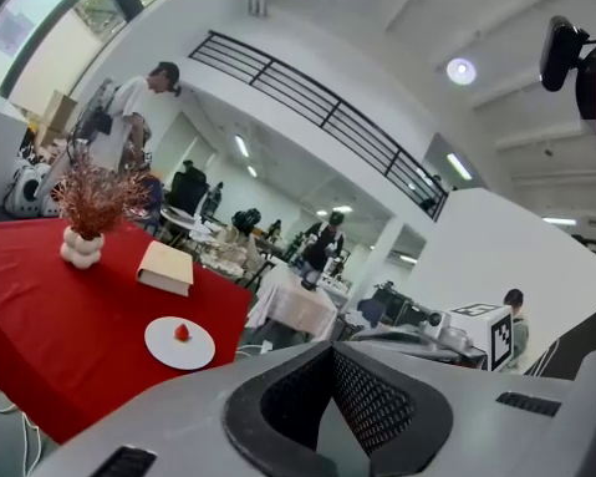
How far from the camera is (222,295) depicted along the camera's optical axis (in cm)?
66.4

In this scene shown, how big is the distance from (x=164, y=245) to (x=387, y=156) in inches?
150.89

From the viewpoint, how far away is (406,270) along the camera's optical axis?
4.171 metres

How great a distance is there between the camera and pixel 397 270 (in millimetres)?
4286

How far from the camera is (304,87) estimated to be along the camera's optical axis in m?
2.977

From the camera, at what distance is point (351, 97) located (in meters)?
3.101

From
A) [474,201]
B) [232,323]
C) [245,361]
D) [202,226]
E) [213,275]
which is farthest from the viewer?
[474,201]

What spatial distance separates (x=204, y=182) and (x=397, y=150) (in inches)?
138.13

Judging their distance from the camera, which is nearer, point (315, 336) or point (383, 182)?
point (315, 336)

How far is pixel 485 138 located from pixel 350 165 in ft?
13.108

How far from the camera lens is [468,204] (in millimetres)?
2816

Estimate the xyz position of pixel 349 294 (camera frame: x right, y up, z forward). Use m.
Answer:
(0.967, -1.080, 3.423)

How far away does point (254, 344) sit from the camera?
157.7cm

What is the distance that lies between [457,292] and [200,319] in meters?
3.298

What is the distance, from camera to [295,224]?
17.494 ft

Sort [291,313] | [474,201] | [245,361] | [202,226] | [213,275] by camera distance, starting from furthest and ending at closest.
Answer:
[474,201]
[202,226]
[291,313]
[213,275]
[245,361]

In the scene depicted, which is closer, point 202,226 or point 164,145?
point 202,226

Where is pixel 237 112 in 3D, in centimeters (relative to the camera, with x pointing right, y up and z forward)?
(-117.6, 231.8, 315.3)

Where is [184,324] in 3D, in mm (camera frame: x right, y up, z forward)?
(-260, -188, 378)

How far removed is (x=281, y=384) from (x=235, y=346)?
0.461m

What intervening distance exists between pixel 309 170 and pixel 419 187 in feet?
7.753

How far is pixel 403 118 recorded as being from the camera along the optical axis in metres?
3.250

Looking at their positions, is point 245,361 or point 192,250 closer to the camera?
point 245,361
